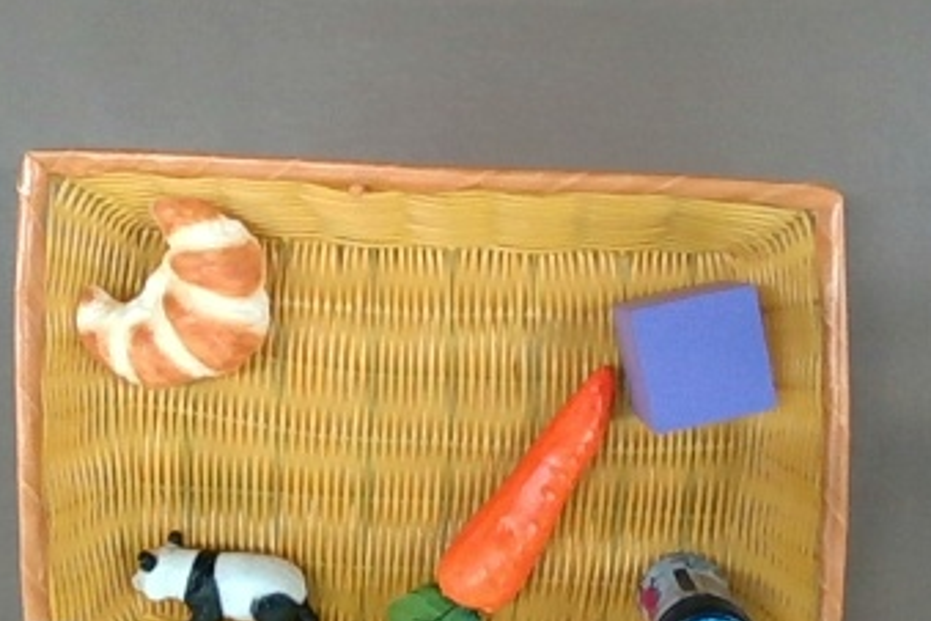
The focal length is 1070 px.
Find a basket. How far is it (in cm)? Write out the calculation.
Position in the image: (446, 300)
Opposite edges: (21, 440), (844, 477)
Span in the image = sqrt((844 - 21)**2 + (477 - 440)**2) = 824 px
Physical span ~ 39.5 cm
Distance = focal length * physical span / span in the image = 1070 * 39.5 / 824 = 51.3 cm
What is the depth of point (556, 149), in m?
0.567
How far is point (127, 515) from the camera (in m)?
0.567
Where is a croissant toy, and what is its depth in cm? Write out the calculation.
Position in the image: (196, 322)
Opposite edges: (124, 377), (246, 228)
Span in the image = sqrt((246 - 124)**2 + (377 - 228)**2) = 193 px
Physical span ~ 9.6 cm
Distance = focal length * physical span / span in the image = 1070 * 9.6 / 193 = 53.2 cm
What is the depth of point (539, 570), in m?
0.569
